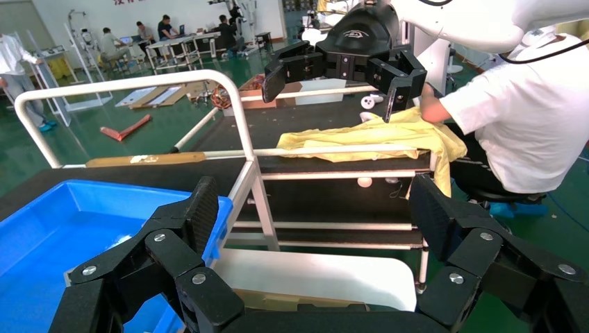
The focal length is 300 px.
Tell me the distance from the viewpoint to point (21, 223).
A) 111 cm
B) 53 cm
Answer:
B
Tell me the distance from the viewpoint to point (137, 127).
A) 1554 cm
B) 406 cm
C) 794 cm
Answer:
B
Tell me the distance from the viewpoint to point (350, 263).
A) 75 cm
B) 115 cm
C) 32 cm
D) 49 cm
Answer:
A
Tell me the distance from the viewpoint to point (170, 35).
A) 1283 cm
B) 619 cm
C) 2659 cm
D) 299 cm
Answer:
B
Tell me the distance from the viewpoint to point (386, 193).
A) 689 cm
B) 419 cm
C) 255 cm
D) 156 cm
Answer:
D
Tell me the distance from the viewpoint to point (192, 32).
A) 625 cm
B) 1029 cm
Answer:
A
